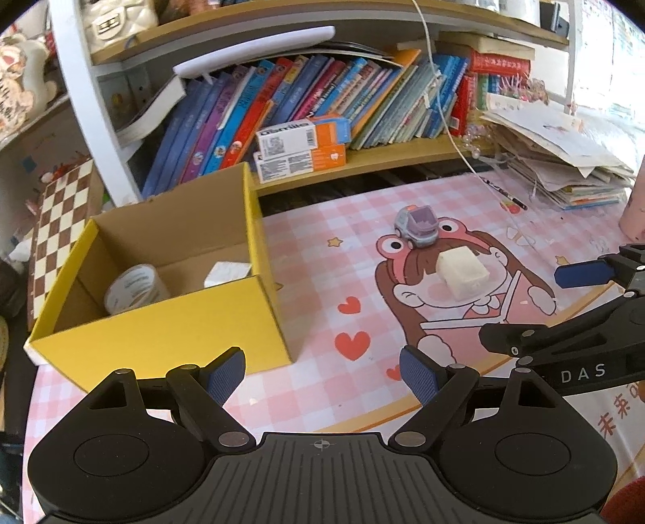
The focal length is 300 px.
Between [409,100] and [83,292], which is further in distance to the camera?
[409,100]

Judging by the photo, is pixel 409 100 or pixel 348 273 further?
pixel 409 100

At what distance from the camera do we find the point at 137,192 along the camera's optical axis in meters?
0.378

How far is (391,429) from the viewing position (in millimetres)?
222

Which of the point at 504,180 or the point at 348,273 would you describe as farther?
the point at 504,180

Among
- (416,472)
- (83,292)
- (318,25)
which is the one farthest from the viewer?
(318,25)

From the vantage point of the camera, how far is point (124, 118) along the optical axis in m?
0.412

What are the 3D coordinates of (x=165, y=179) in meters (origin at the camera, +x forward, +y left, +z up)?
(0.454, 0.277, 0.173)

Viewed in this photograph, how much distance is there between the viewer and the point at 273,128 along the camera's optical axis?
429mm

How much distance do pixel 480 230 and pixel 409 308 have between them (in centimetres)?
18.6

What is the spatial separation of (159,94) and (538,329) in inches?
19.35

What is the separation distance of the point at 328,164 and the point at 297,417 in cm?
38.5

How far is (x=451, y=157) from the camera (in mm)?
501

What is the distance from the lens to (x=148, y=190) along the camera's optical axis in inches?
17.97

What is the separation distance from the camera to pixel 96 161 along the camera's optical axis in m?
0.312

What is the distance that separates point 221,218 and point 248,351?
8.27 inches

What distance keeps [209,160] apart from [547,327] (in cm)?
50.9

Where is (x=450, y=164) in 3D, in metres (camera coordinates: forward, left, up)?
(0.640, -0.303, 0.273)

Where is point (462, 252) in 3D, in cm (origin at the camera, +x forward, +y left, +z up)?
(31.9, -16.0, 3.0)

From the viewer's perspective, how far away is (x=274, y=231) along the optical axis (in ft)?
1.418

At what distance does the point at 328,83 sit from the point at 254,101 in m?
0.125

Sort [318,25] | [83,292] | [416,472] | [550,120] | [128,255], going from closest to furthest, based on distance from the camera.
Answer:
[416,472], [83,292], [128,255], [550,120], [318,25]

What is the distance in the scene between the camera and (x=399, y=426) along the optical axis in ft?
0.730
